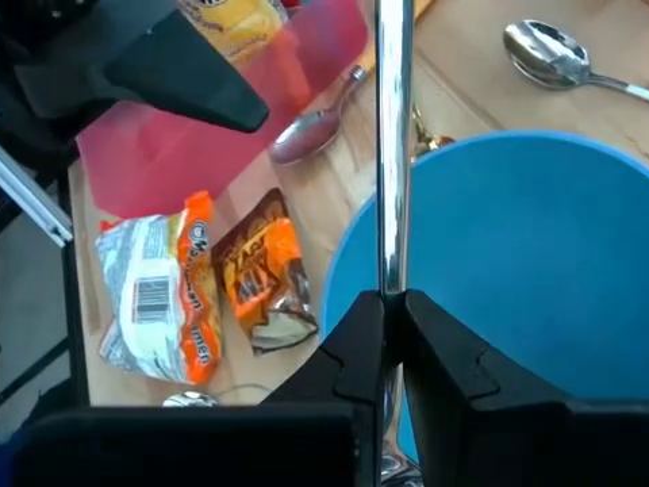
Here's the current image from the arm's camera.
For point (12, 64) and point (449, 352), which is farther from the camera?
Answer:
Point (12, 64).
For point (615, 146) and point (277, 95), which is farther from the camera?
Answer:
Point (277, 95).
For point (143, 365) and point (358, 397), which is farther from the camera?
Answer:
Point (143, 365).
